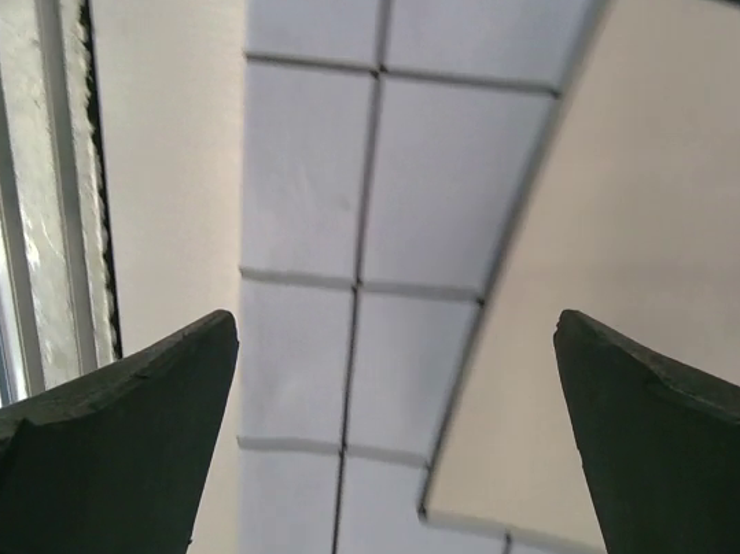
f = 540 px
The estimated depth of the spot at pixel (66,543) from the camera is 0.08 m.
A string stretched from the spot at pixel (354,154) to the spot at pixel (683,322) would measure 0.14 m.
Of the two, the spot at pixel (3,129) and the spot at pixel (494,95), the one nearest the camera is the spot at pixel (494,95).
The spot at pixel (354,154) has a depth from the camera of 0.21 m.
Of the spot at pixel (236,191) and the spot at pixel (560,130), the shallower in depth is the spot at pixel (560,130).
